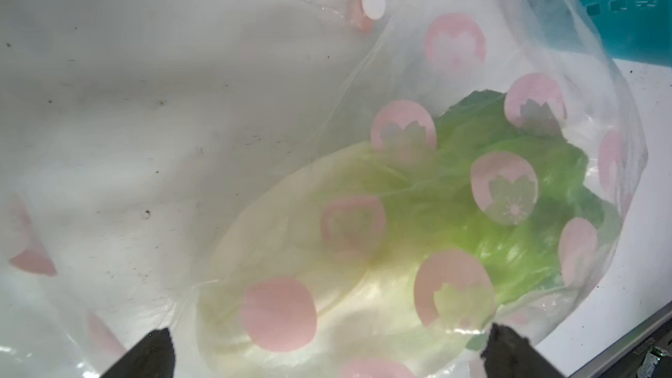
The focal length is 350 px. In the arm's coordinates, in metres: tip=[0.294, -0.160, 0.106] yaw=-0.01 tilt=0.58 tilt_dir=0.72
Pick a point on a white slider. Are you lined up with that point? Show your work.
White slider: at (374, 3)
Where the gripper would land: (309, 315)
Offset right in the image ≈ 0.068 m
Offset up in the image ≈ 0.116 m
Image right, in the arm's axes = (cos(yaw), sin(yaw)) = (cos(-0.01), sin(-0.01)) = (1.000, -0.010)
Image up, in the arm's axes = (-sin(yaw), cos(yaw)) = (0.010, 1.000)
Move = offset right × image right + offset up × image up = 0.068 × (1.000, -0.010) + 0.116 × (0.010, 1.000) = (0.069, 0.115) m
Target = tip + move = (0.294, -0.160) + (0.069, 0.115) = (0.363, -0.045) m
Length of the move = √(0.069² + 0.115²) = 0.134 m
Lined up (within 0.02 m)? 0.134 ≥ 0.02, so no
